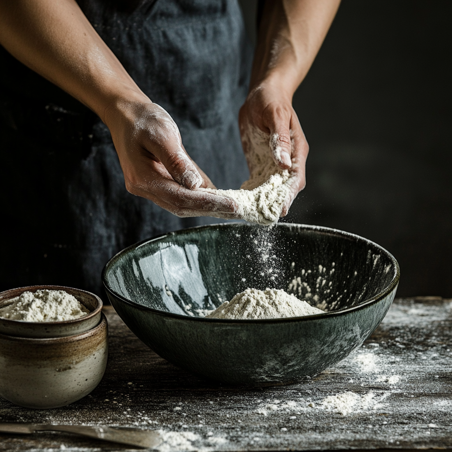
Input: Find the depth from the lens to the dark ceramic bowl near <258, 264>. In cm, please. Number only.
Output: 96
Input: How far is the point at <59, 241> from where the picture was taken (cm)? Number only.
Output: 108
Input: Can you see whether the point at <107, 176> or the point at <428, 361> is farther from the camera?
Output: point at <107, 176>
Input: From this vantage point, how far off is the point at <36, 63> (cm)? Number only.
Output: 93
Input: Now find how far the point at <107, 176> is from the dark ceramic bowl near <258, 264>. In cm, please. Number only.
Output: 24
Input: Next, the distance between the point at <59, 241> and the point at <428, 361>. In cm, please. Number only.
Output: 50
